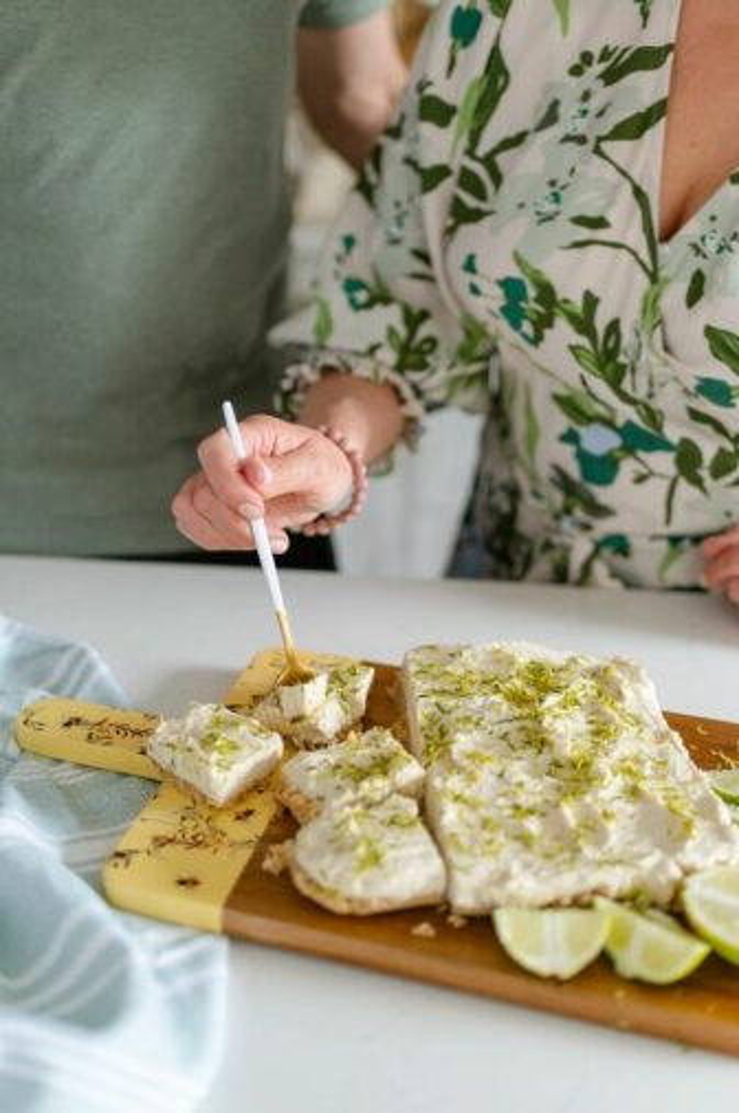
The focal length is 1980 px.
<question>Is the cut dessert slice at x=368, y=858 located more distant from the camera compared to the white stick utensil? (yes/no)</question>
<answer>No.</answer>
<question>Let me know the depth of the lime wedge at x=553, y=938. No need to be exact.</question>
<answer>94 centimeters.</answer>
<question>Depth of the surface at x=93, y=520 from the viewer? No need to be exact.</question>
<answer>136 centimeters.</answer>
